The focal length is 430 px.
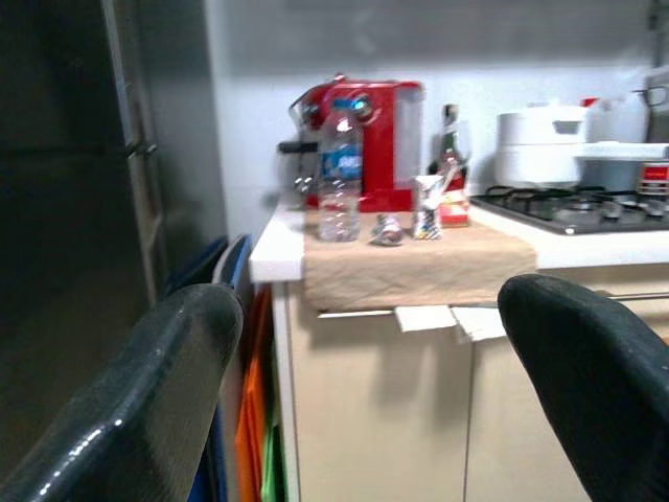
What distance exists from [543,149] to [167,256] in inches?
29.34

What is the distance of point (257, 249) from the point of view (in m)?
0.602

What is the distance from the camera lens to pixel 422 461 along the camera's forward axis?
68.6 centimetres

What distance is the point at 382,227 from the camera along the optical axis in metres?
0.597

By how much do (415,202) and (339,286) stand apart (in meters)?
0.182

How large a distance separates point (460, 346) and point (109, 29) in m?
0.613

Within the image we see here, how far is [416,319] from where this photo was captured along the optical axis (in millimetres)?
576

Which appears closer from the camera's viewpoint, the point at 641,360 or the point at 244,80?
the point at 641,360

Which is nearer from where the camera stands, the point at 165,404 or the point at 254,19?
the point at 165,404

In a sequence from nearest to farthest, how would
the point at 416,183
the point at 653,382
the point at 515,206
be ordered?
the point at 653,382
the point at 416,183
the point at 515,206

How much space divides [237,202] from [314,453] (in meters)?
0.653

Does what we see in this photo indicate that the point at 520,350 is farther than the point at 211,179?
No

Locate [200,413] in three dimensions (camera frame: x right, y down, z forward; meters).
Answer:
(-0.026, 0.031, 0.080)

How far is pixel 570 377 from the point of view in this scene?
0.255 ft

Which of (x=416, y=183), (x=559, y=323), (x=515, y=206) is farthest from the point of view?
(x=515, y=206)

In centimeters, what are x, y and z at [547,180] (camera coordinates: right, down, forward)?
(43.6, -14.5, 88.2)

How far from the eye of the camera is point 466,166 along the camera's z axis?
3.285 ft

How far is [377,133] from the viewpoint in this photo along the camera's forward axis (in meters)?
0.851

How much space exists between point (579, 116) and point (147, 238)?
2.709 ft

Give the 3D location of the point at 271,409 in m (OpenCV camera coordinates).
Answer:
(-0.105, 0.255, 0.684)

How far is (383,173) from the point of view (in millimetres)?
876

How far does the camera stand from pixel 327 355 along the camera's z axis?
618 millimetres

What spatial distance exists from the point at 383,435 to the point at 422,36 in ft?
2.859
